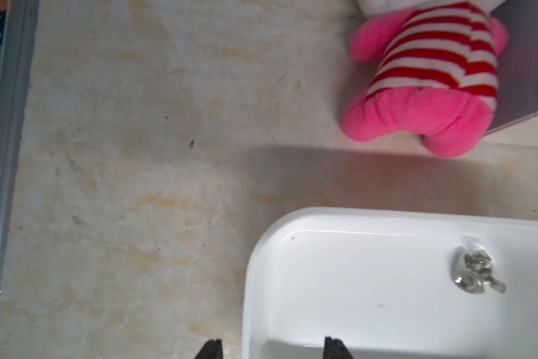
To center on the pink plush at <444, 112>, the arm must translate right.
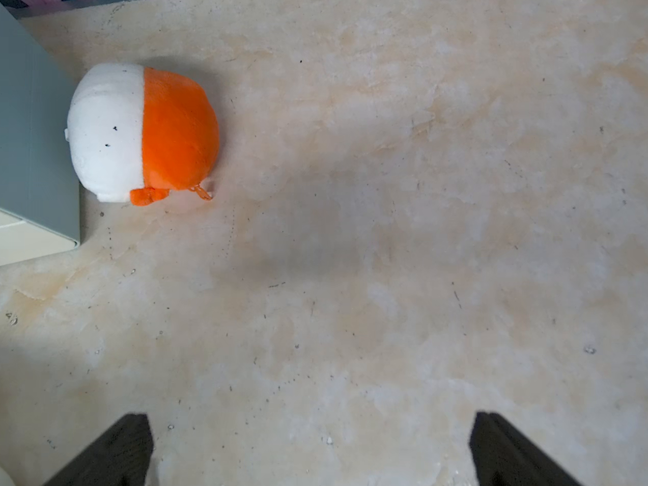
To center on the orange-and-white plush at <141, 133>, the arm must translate left.
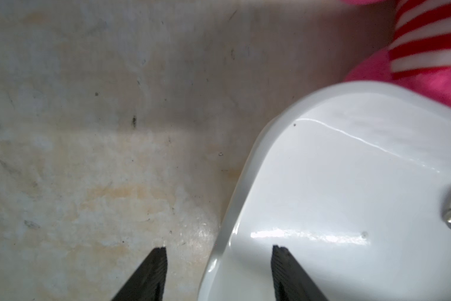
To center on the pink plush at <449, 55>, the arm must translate right.
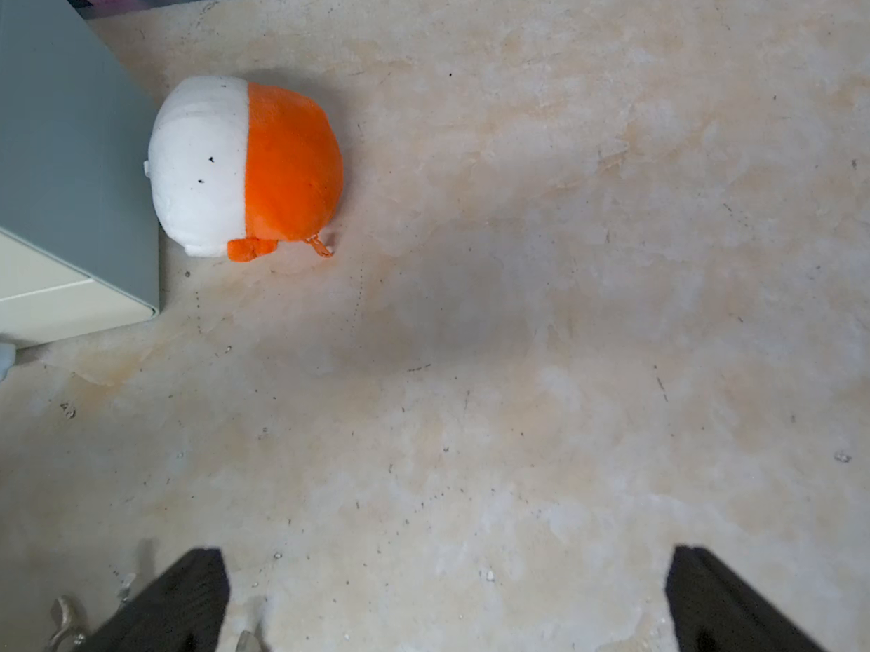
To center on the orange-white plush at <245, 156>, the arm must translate left.
